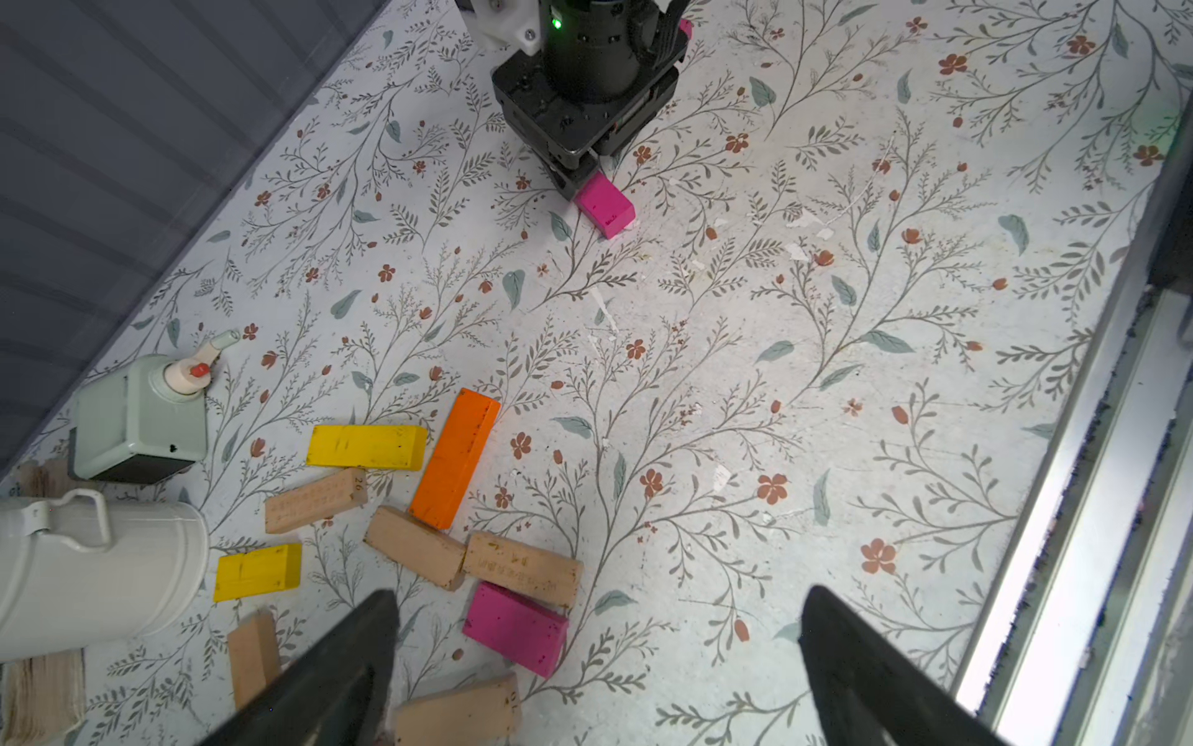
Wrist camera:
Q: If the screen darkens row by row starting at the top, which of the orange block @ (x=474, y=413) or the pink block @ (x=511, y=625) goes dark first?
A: The orange block.
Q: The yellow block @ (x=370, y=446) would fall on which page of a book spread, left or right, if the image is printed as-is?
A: Left.
